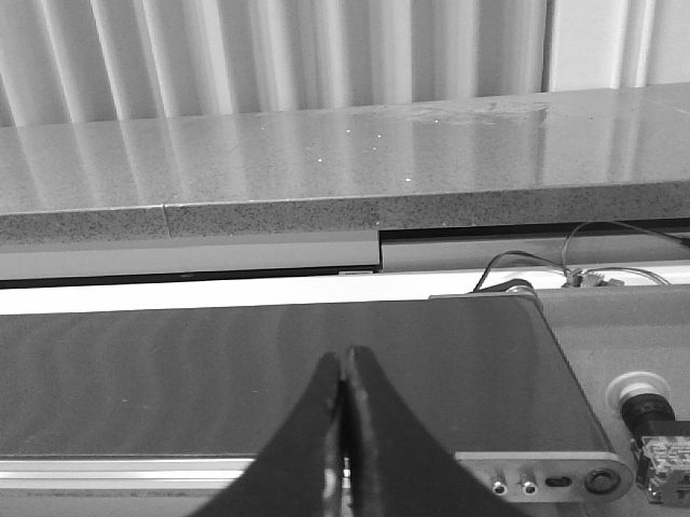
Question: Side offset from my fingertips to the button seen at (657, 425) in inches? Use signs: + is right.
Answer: +7

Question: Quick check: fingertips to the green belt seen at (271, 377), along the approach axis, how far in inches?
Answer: 7

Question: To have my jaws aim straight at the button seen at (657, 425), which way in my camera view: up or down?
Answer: down

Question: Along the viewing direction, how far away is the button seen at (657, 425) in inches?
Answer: 12

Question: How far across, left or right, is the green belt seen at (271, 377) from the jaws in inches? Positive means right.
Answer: -2

